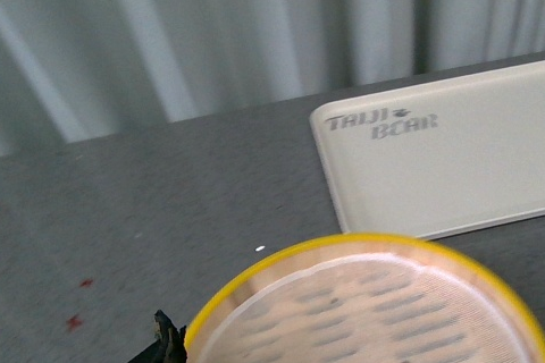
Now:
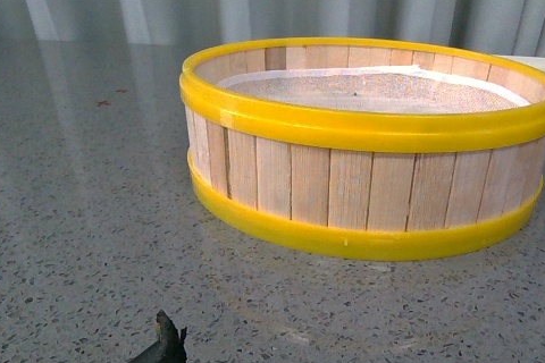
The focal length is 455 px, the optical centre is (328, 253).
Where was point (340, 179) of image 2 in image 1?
out of view
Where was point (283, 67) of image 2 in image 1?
[252, 293]
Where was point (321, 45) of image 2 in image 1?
[287, 257]
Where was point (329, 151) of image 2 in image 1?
out of view
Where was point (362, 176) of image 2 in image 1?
out of view
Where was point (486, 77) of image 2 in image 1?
[473, 283]
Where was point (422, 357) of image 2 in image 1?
out of view
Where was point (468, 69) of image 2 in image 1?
[452, 268]
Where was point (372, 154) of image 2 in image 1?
out of view
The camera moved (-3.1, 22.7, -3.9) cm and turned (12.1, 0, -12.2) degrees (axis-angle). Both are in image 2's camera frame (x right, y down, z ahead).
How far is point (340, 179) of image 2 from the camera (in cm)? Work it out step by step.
Match in image 1: out of view, so can't triangulate
Depth ≈ 19.3 cm
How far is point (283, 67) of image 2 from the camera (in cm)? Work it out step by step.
Match in image 1: (252, 293)
Lens distortion: small
Corrected for the turn = (252, 293) rotated by (-12.1, 0, 12.2) degrees = (232, 374)
Parallax in y = 374 - 67 = 307 px
Pixels from centre = 374 - 253 = 121 px
Depth = (focal length * move down - pixels from centre * move ahead) / parallax = (455 * 22.7 - 121 * (-3.9)) / 307 = (10328.5 - (-471.9)) / 307 = 10800.4 / 307 = 35.2 cm
